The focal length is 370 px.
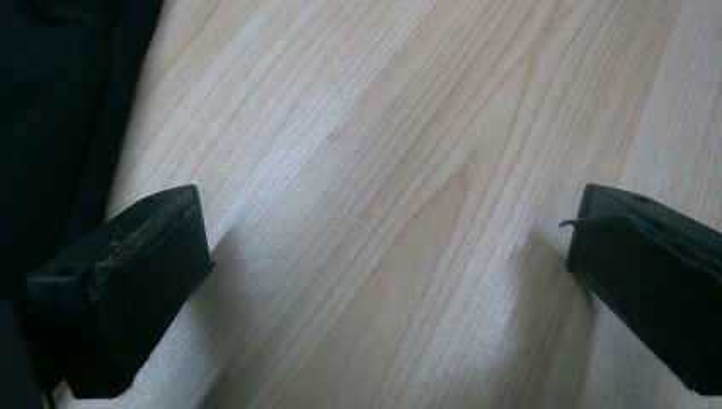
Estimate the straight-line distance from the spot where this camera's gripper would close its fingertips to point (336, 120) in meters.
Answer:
0.033

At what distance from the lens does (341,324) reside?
0.090 metres

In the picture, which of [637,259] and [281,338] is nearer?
[637,259]

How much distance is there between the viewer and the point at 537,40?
0.412 ft

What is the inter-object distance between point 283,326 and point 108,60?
0.311ft

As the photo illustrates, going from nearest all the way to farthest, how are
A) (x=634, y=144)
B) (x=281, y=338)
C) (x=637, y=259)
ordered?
(x=637, y=259), (x=281, y=338), (x=634, y=144)

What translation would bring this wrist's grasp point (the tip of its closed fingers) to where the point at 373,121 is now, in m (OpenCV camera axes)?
(-0.006, -0.027, 0.001)

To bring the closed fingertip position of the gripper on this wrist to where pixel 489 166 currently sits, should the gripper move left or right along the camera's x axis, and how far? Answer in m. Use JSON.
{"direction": "right", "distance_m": 0.027}

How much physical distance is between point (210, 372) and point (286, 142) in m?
0.064

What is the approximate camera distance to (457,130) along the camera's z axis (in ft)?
0.365

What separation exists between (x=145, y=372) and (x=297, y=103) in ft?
0.270

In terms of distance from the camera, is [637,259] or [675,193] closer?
[637,259]

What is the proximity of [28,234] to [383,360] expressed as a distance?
93 millimetres

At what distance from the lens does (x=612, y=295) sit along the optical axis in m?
0.074

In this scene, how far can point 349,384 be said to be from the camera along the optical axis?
0.085 metres

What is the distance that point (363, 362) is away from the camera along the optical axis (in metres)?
0.086

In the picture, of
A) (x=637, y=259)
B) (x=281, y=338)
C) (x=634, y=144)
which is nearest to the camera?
(x=637, y=259)

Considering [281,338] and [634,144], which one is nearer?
[281,338]

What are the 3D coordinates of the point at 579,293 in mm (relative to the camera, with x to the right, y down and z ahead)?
(55, 23, 93)

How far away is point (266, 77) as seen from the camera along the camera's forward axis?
0.119 m

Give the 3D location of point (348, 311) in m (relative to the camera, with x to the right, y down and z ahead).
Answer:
(-0.003, 0.026, 0.091)

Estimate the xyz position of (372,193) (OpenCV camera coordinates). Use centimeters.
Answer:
(0.3, -0.3, 10.3)

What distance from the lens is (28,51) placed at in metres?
0.105

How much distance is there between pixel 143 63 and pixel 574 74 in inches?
5.55

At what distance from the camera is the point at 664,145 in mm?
109

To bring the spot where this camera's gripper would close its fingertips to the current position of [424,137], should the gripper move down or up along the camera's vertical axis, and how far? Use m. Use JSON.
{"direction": "up", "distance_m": 0.022}
